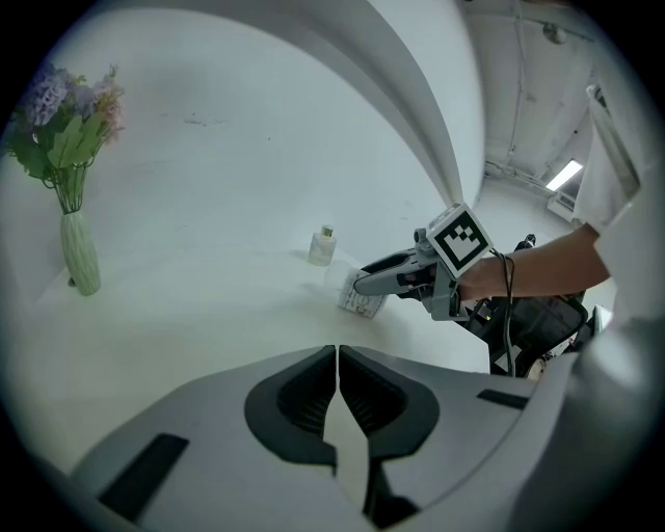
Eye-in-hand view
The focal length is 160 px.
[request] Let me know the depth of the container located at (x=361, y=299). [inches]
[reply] 10.2 in
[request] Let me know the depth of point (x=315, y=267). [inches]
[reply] 16.0 in
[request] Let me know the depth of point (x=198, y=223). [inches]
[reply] 11.6 in
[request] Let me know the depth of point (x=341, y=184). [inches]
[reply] 20.5 in
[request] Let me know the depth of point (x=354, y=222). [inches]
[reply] 26.2 in
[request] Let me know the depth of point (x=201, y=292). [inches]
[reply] 8.2 in
